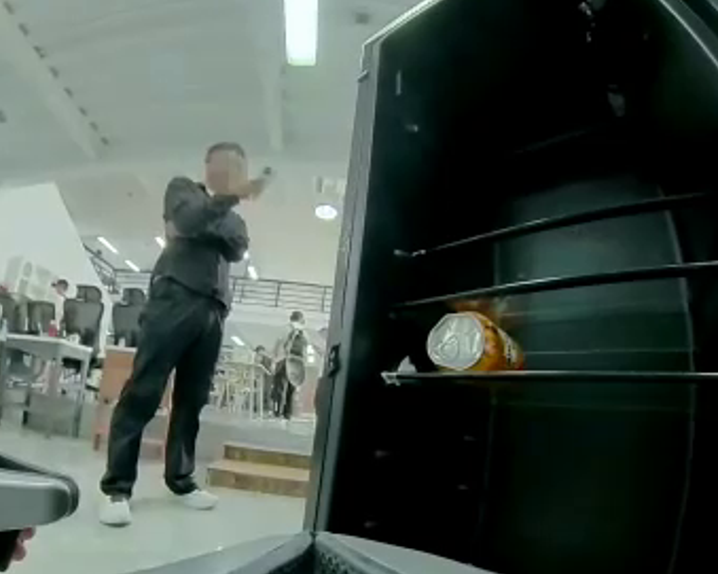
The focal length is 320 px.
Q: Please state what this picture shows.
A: The picture shows an orange container with a silver end lying on a rack inside a dark cabinet, while a person in dark clothing stands in the room beyond.
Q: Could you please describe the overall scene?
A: A dark, open cabinet with thin horizontal rails occupies the right side of the view, and an orange container with a silver end lies on one of its racks. To the left, a person in dark clothing stands with raised arms in a bright indoor space. Desks, office chairs, wooden steps and other people are visible in the background.
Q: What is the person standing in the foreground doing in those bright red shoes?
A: The shoes of the person standing in the foreground are white, not bright red.
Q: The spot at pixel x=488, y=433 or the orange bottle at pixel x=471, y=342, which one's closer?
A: The orange bottle at pixel x=471, y=342.
